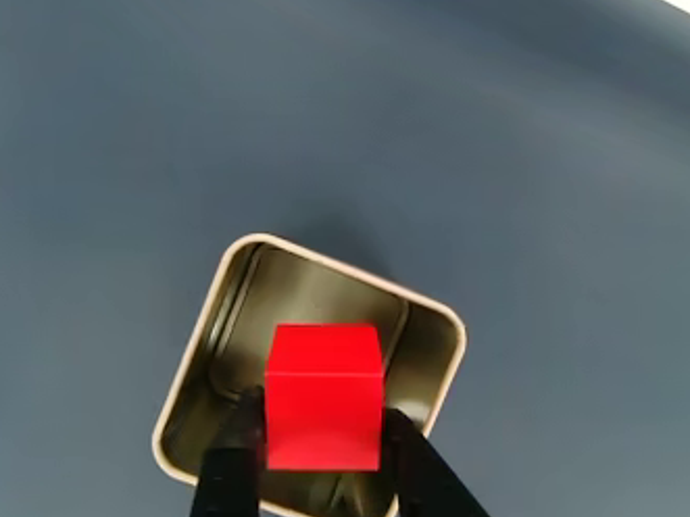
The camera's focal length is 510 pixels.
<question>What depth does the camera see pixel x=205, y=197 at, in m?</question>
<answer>Around 0.242 metres.</answer>
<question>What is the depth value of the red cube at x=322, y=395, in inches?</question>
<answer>Around 5.4 inches.</answer>
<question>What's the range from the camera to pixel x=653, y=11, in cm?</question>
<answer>Around 25.8 centimetres.</answer>
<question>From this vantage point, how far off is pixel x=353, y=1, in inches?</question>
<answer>Around 9.9 inches.</answer>
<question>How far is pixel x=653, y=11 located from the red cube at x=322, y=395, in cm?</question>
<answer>Around 25.2 centimetres.</answer>
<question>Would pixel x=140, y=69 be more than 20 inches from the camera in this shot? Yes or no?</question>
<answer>No.</answer>
